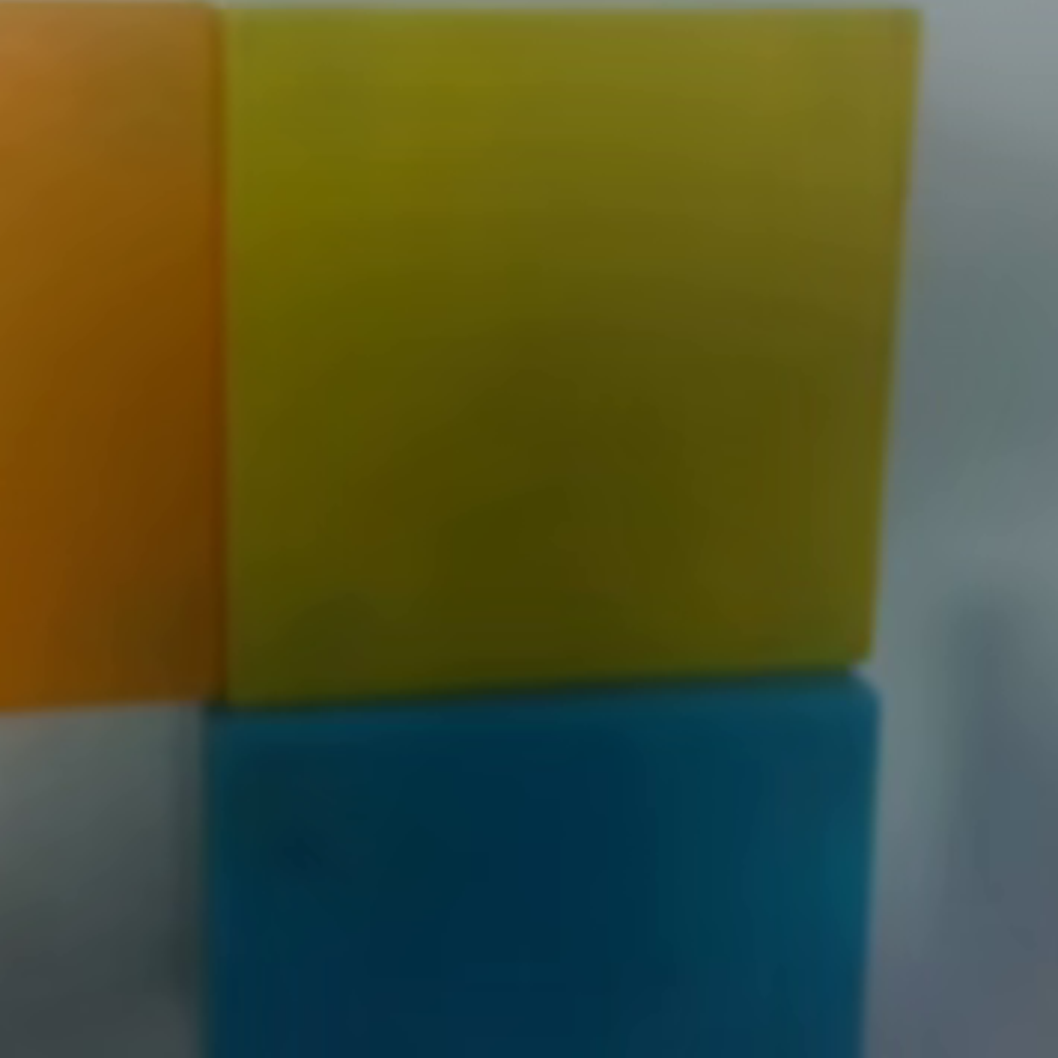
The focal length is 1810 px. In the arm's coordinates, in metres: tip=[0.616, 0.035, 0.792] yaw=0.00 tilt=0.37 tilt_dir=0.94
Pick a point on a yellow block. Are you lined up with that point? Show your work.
Yellow block: pixel (564, 266)
Going straight down, the gripper lands at: (412, 796)
Offset right in the image ≈ 0.004 m
Offset up in the image ≈ 0.036 m
Image right, in the arm's axes = (cos(yaw), sin(yaw)) = (cos(0.00), sin(0.00)) = (1.000, 0.000)
Image up, in the arm's axes = (-sin(yaw), cos(yaw)) = (0.000, 1.000)
Move = offset right * image right + offset up * image up = 0.004 * (1.000, 0.000) + 0.036 * (0.000, 1.000) = (0.004, 0.036) m
Target = tip + move = (0.616, 0.035) + (0.004, 0.036) = (0.620, 0.071) m
Length of the move = sqrt(0.004^2 + 0.036^2) = 0.036 m
Lined up (within 0.02 m)? 0.036 >= 0.02, so no
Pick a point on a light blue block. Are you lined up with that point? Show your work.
Light blue block: pixel (618, 871)
Going straight down, the gripper lands at: (412, 796)
Offset right in the image ≈ 0.009 m
Offset up in the image ≈ 0.000 m
Image right, in the arm's axes = (cos(yaw), sin(yaw)) = (cos(0.00), sin(0.00)) = (1.000, 0.000)
Image up, in the arm's axes = (-sin(yaw), cos(yaw)) = (0.000, 1.000)
Move = offset right * image right + offset up * image up = 0.009 * (1.000, 0.000) + 0.000 * (0.000, 1.000) = (0.009, 0.000) m
Target = tip + move = (0.616, 0.035) + (0.009, 0.000) = (0.625, 0.035) m
Length of the move = sqrt(0.009^2 + 0.000^2) = 0.009 m
Lined up (within 0.02 m)? 0.009 < 0.02, so yes
